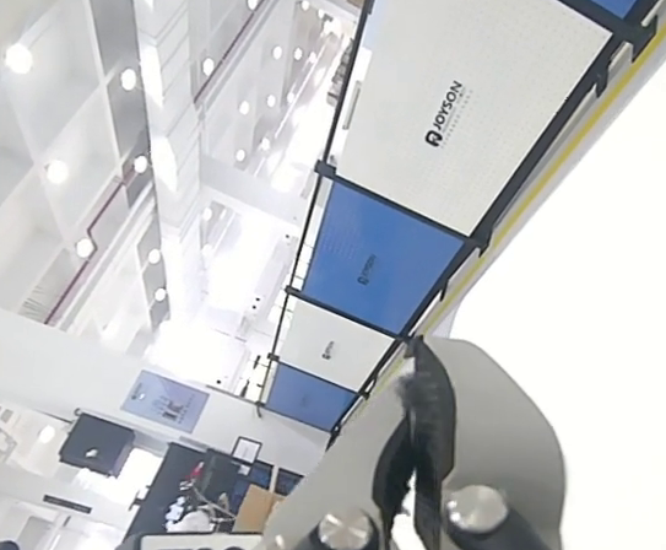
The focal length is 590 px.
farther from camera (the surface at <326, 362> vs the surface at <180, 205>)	the surface at <180, 205>
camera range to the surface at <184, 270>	754cm
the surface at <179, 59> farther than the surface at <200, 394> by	233cm
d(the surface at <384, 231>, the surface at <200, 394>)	302cm
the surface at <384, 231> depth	334cm
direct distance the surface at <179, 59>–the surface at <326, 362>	492cm
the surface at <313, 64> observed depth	806cm
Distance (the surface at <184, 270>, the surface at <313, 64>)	318cm
